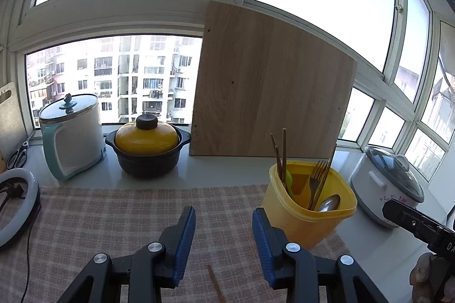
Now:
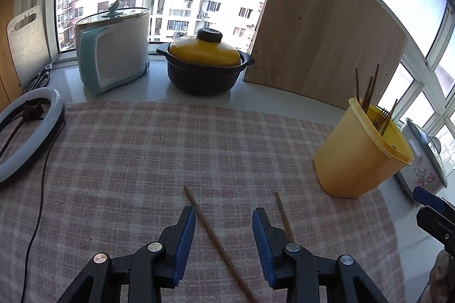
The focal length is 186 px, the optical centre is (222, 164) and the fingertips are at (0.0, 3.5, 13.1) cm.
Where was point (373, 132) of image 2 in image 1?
[289, 202]
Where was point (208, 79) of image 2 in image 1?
[151, 164]
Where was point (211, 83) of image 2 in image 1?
[153, 168]
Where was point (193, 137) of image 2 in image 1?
[137, 221]
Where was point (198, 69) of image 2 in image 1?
[138, 159]
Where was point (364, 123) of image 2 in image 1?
[280, 194]
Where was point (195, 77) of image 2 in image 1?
[138, 165]
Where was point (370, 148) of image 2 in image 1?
[291, 217]
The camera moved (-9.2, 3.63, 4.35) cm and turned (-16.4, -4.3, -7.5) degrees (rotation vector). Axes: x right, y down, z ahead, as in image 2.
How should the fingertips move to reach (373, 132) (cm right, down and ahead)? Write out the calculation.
Match in image 1: (289, 202)
Lens distortion: too large to triangulate
Depth ≈ 17.1 cm
Right of the camera ≈ 18.7 cm
Down from the camera ≈ -4.0 cm
From the fingertips = (right, down, depth) - fingertips = (18.7, -4.0, 17.1) - (0.0, 3.5, 13.1) = (18.7, -7.5, 4.0) cm
Between the fingers? no
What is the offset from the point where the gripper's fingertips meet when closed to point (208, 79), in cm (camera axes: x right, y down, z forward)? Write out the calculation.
Match in image 1: (151, 164)
Lens distortion: too large to triangulate
Depth ≈ 31.2 cm
Right of the camera ≈ -2.6 cm
Down from the camera ≈ -15.5 cm
From the fingertips = (right, down, depth) - fingertips = (-2.6, -15.5, 31.2) - (0.0, 3.5, 13.1) = (-2.6, -19.0, 18.1) cm
Between the fingers? no
